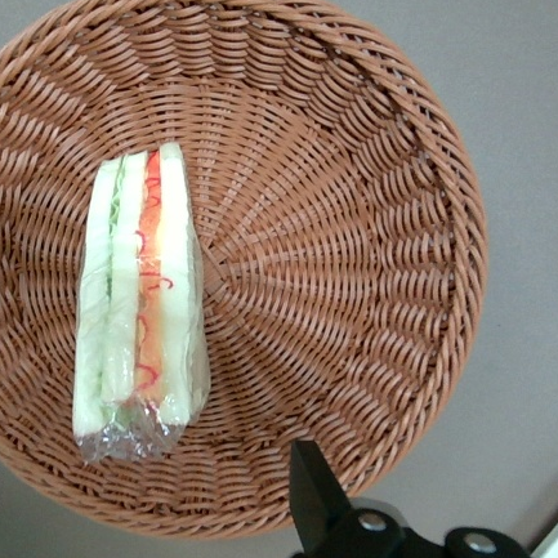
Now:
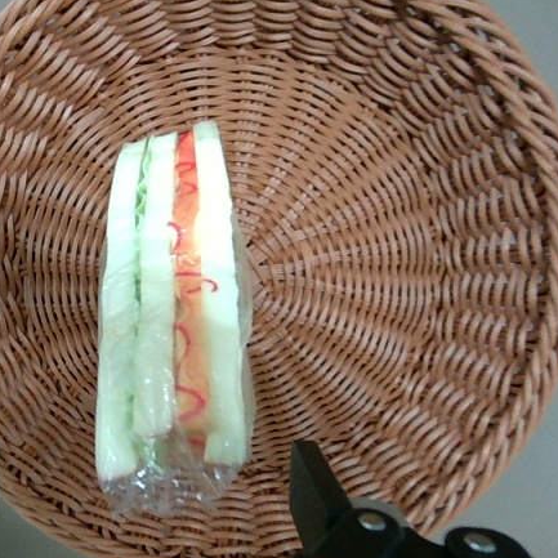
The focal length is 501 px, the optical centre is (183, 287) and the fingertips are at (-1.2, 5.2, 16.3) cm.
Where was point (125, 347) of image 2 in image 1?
[96, 332]
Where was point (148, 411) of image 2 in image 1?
[111, 382]
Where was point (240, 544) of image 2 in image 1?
[204, 501]
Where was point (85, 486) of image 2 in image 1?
[73, 452]
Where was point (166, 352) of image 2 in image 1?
[127, 336]
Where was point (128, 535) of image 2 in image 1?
[109, 493]
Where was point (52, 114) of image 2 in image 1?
[41, 134]
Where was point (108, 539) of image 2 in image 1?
[92, 496]
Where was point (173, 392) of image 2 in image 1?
[132, 367]
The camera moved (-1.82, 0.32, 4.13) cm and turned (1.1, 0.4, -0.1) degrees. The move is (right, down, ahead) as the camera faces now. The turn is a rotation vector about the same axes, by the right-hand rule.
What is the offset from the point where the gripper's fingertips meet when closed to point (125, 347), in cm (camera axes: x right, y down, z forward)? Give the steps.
In image 1: (96, 332)
Lens distortion: small
Corrected for the turn = (96, 332) rotated by (-1.1, -0.4, 0.1) degrees = (92, 342)
Shift in x = 92 - 125 = -33 px
Pixels from centre = 92 - 183 = -91 px
Depth = (focal length × move right - pixels from centre × move ahead) / shift = (501 × (-1.82) - (-91) × 4.13) / (-33) = (-911.82 - (-375.83)) / (-33) = -535.99 / (-33) = 16.2 cm
Right of the camera = (x - centre x) × depth / focal length = (125 - 183) × 16.2 / 501 = -1.9 cm
Down from the camera = (y - centre y) × depth / focal length = (347 - 287) × 16.2 / 501 = 1.9 cm
From the fingertips = (right, down, depth) - fingertips = (-1.9, 1.9, 16.2) - (-1.2, 5.2, 16.3) = (-0.7, -3.3, -0.1) cm
Would closing now pinch that exact spot? no
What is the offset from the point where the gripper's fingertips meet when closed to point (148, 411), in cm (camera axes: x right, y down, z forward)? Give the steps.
In image 1: (111, 382)
Lens distortion: small
Corrected for the turn = (111, 382) rotated by (-1.1, -0.4, 0.1) degrees = (107, 392)
Shift in x = 107 - 148 = -41 px
Pixels from centre = 107 - 183 = -76 px
Depth = (focal length × move right - pixels from centre × move ahead) / shift = (501 × (-1.82) - (-76) × 4.13) / (-41) = (-911.82 - (-313.88)) / (-41) = -597.94 / (-41) = 14.6 cm
Right of the camera = (x - centre x) × depth / focal length = (148 - 183) × 14.6 / 501 = -1.0 cm
Down from the camera = (y - centre y) × depth / focal length = (411 - 287) × 14.6 / 501 = 3.6 cm
From the fingertips = (right, down, depth) - fingertips = (-1.0, 3.6, 14.6) - (-1.2, 5.2, 16.3) = (0.2, -1.6, -1.7) cm
Would closing now pinch that exact spot? no
